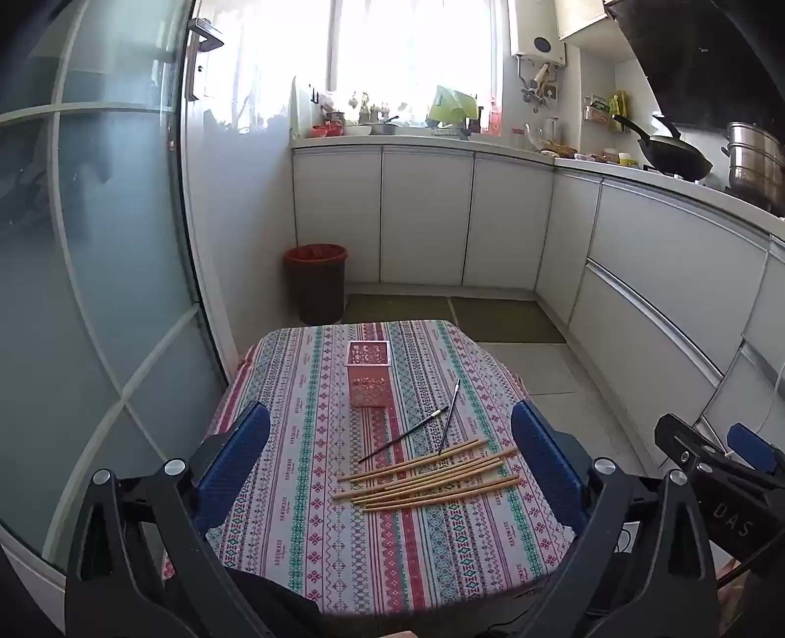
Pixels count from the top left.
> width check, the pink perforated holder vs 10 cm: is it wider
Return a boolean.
False
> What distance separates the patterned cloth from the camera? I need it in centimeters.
Approximately 29.4 cm.
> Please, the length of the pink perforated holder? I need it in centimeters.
Approximately 12.1 cm.
